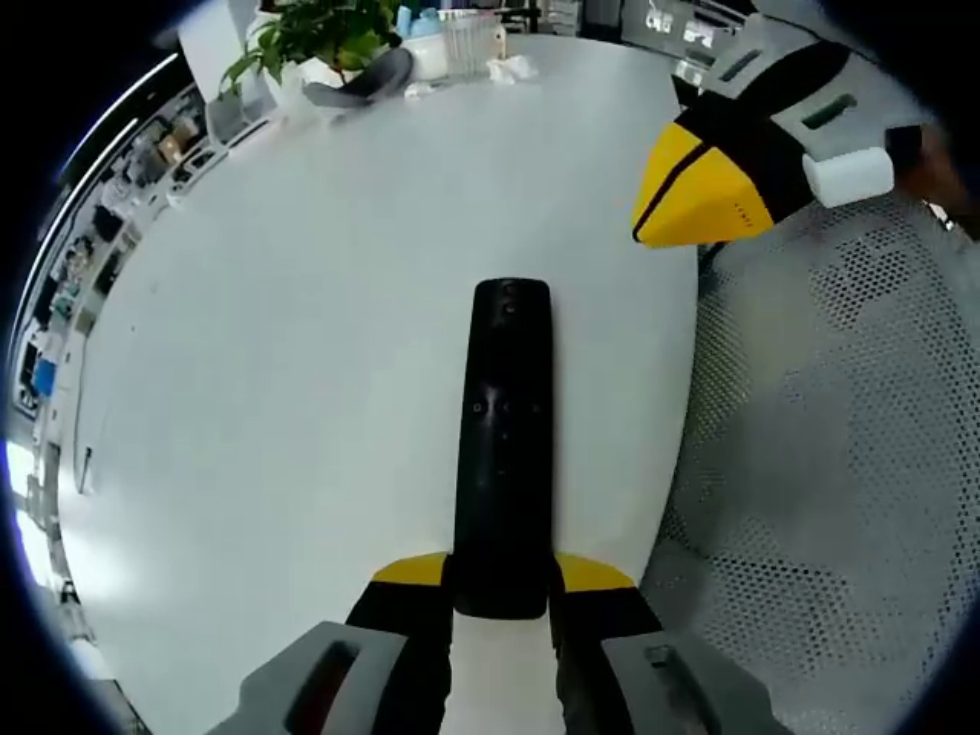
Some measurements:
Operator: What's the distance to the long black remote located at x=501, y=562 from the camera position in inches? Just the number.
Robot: 4.0
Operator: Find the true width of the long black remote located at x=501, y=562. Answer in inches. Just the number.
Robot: 1.4
